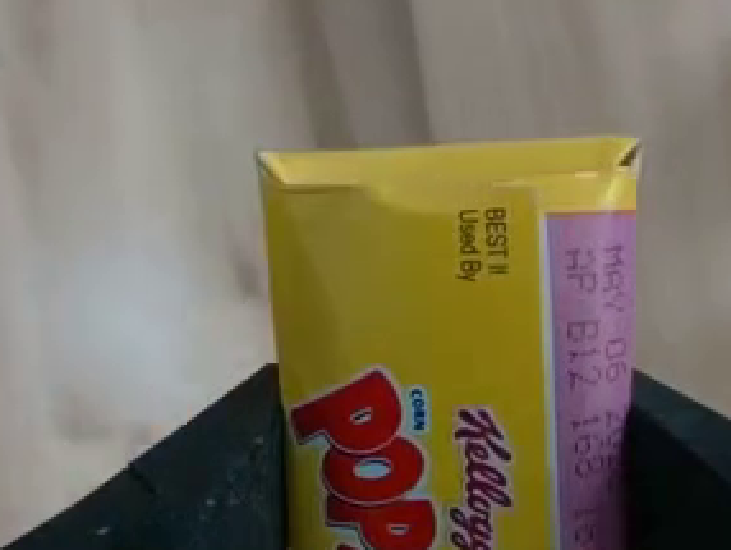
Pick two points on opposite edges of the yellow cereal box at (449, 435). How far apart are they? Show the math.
Physical span: about 3.5 cm
Edges: (291, 438), (620, 433)
Span in the image = sqrt((620 - 291)^2 + (438 - 433)^2) = 329 px
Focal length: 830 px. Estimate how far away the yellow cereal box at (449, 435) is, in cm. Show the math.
Depth = focal length * physical span / span in the image = 830 * 3.5 / 329 = 8.8 cm
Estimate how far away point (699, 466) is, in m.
0.077
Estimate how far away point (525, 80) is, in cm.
31.6
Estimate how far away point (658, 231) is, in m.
0.319
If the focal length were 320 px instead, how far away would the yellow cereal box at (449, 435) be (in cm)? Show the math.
Depth = focal length * physical span / span in the image = 320 * 3.5 / 329 = 3.4 cm
